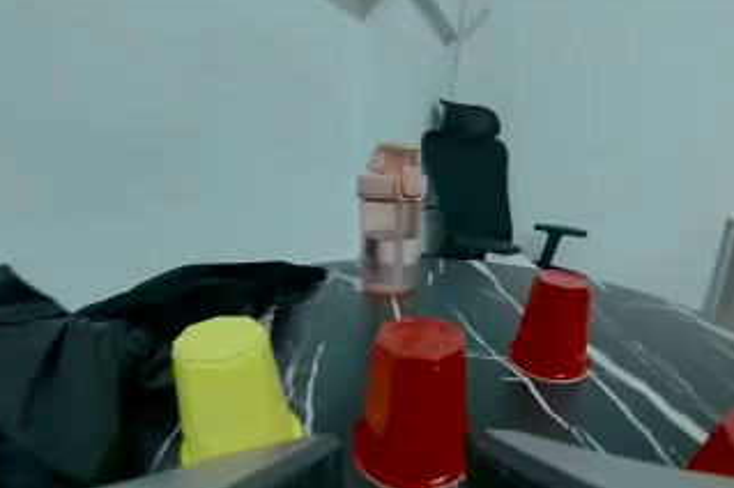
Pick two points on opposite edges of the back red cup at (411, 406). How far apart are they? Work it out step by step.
True span: about 5.3 cm
Edges: (364, 406), (465, 406)
Span in the image = 465 - 364 = 101 px
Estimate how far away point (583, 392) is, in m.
0.24
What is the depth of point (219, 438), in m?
0.15
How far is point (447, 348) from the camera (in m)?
0.17
